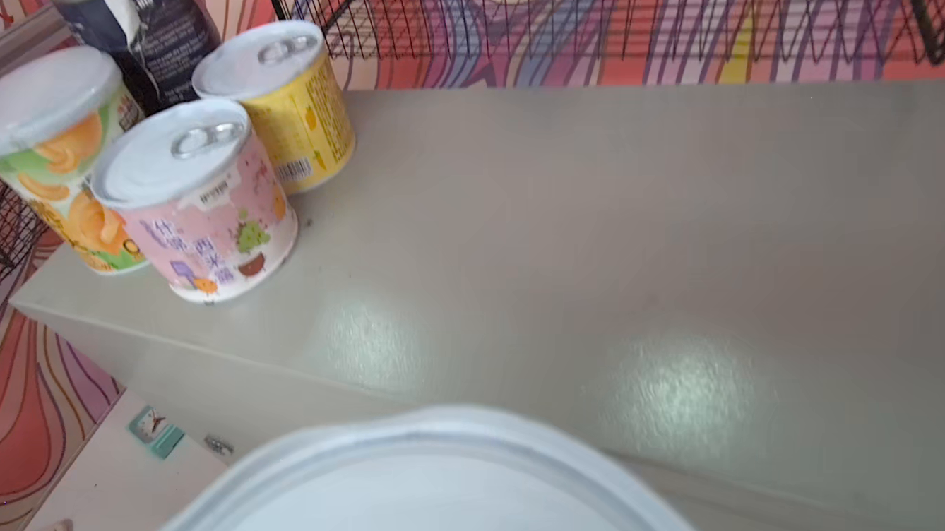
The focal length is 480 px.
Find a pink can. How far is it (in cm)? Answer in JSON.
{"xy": [181, 175], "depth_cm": 20.3}
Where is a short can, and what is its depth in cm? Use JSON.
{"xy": [266, 69], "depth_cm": 25.2}
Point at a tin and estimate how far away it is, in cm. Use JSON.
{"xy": [130, 2], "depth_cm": 24.8}
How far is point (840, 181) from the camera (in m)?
0.202
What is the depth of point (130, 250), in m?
0.263
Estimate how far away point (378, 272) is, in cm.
22.9
